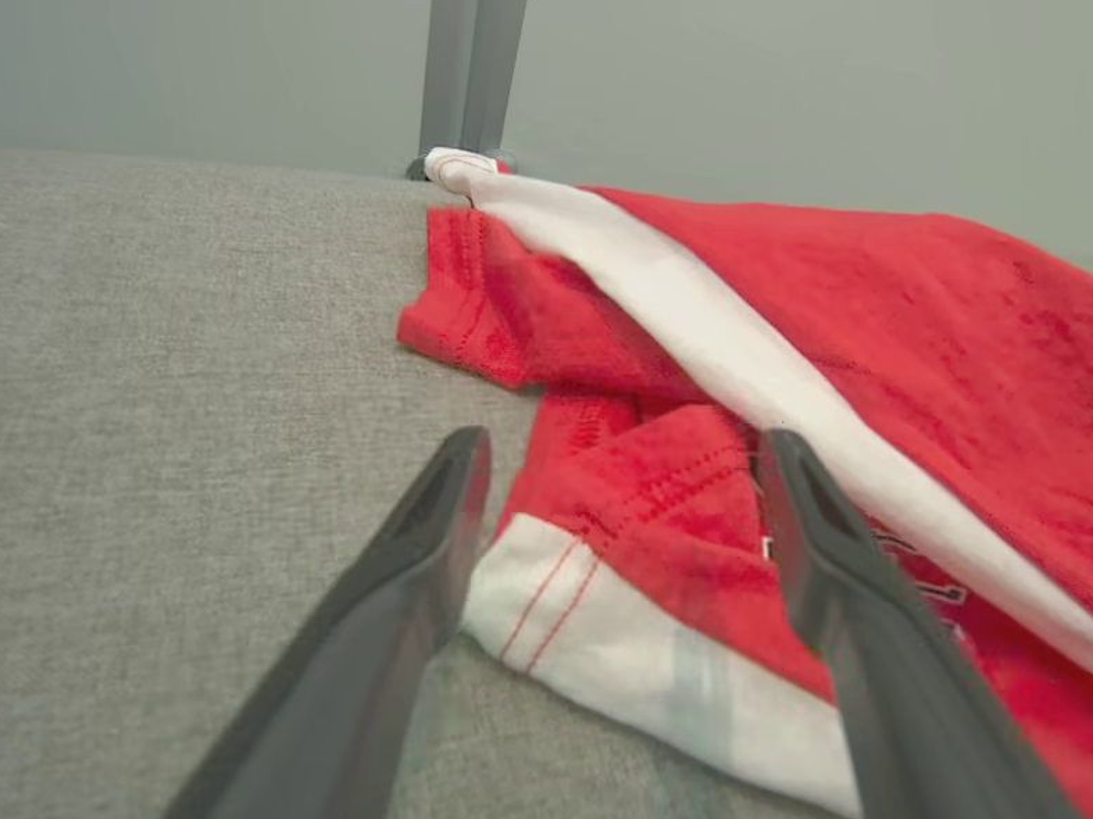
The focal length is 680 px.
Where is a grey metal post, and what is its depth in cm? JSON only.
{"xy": [472, 45], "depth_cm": 51.0}
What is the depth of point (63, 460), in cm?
12.9
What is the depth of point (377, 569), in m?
0.08
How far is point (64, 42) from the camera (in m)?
0.41
